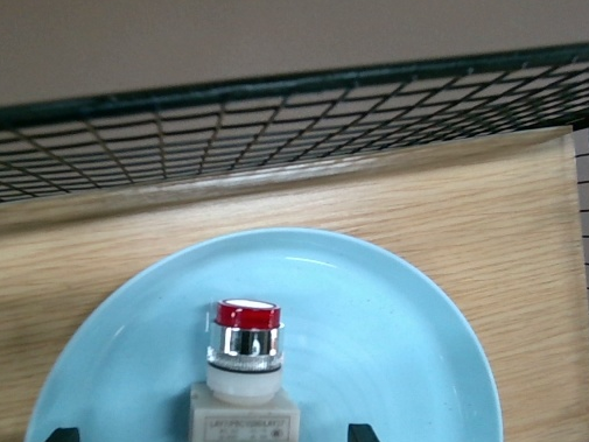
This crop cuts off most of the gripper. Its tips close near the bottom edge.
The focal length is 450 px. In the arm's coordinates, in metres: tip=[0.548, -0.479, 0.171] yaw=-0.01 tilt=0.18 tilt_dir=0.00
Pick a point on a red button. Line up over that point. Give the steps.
Red button: at (243, 420)
Spot straight below the gripper: (216, 436)
Error right in the picture ≈ 0.008 m
Error up in the picture ≈ 0.008 m
Picture right, in the arm's axes = (cos(yaw), sin(yaw)) = (cos(-0.01), sin(-0.01)) = (1.000, -0.010)
Picture up, in the arm's axes = (-sin(yaw), cos(yaw)) = (0.010, 1.000)
Move = error right * picture right + error up * picture up = 0.008 * (1.000, -0.010) + 0.008 * (0.010, 1.000) = (0.008, 0.008) m
Goal = tip + move = (0.548, -0.479) + (0.008, 0.008) = (0.556, -0.471) m
Length of the move = sqrt(0.008^2 + 0.008^2) = 0.011 m
Lined up to begin with (within 0.02 m)? 0.011 < 0.02, so yes
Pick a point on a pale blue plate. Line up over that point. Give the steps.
Pale blue plate: at (393, 366)
Spot straight below the gripper: (216, 436)
Error right in the picture ≈ 0.079 m
Error up in the picture ≈ 0.014 m
Picture right, in the arm's axes = (cos(yaw), sin(yaw)) = (cos(-0.01), sin(-0.01)) = (1.000, -0.010)
Picture up, in the arm's axes = (-sin(yaw), cos(yaw)) = (0.010, 1.000)
Move = error right * picture right + error up * picture up = 0.079 * (1.000, -0.010) + 0.014 * (0.010, 1.000) = (0.079, 0.013) m
Goal = tip + move = (0.548, -0.479) + (0.079, 0.013) = (0.627, -0.466) m
Length of the move = sqrt(0.079^2 + 0.013^2) = 0.080 m
Lined up to begin with (within 0.02 m)? 0.080 >= 0.02, so no
